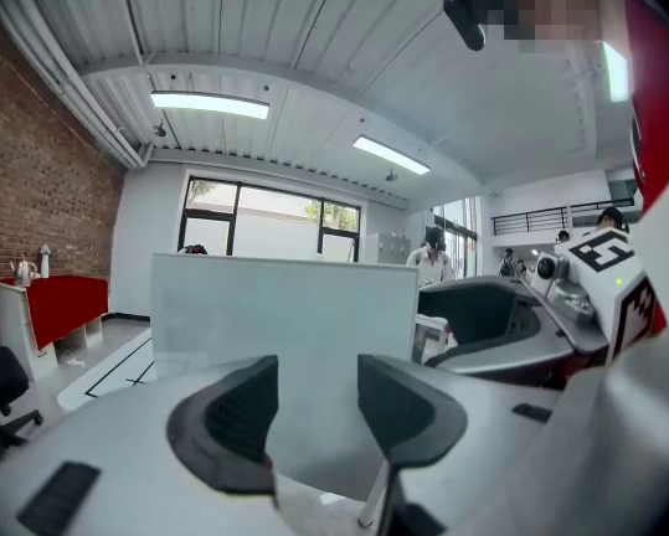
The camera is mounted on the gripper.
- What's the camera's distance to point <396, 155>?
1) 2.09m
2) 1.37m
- 1)
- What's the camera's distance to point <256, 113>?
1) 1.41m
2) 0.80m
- 1)
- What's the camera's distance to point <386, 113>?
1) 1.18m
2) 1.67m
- 2)
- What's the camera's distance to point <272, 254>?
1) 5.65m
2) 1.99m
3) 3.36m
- 3)
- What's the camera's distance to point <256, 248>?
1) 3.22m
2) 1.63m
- 1)
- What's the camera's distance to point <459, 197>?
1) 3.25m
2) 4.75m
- 1)
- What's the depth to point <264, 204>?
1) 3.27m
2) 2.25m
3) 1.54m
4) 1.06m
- 1)
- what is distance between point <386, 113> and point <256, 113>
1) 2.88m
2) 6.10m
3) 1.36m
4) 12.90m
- 3)
